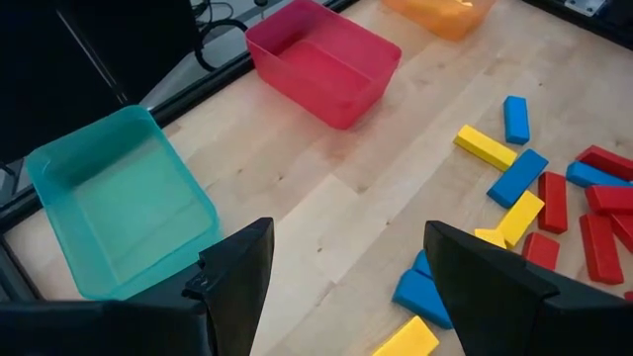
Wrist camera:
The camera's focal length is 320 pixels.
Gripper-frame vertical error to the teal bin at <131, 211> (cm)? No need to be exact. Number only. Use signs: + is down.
10
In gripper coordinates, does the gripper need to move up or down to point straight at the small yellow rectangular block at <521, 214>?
down
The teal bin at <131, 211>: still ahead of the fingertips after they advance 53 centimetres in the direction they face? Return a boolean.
False
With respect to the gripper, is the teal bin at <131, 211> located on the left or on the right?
left
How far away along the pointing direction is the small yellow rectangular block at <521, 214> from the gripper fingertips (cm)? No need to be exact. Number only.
24
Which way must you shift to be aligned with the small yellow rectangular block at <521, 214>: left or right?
right
